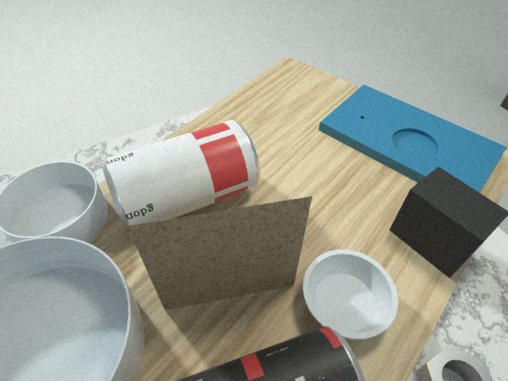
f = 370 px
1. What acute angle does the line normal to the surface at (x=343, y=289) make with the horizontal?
About 90 degrees
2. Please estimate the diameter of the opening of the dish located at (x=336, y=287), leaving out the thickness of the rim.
About 6.0 centimeters
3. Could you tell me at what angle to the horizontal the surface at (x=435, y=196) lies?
About 0 degrees
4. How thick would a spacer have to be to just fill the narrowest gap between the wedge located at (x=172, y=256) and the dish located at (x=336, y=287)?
About 0.6 centimeters
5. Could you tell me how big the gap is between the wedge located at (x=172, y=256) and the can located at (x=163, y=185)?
About 2.1 centimeters
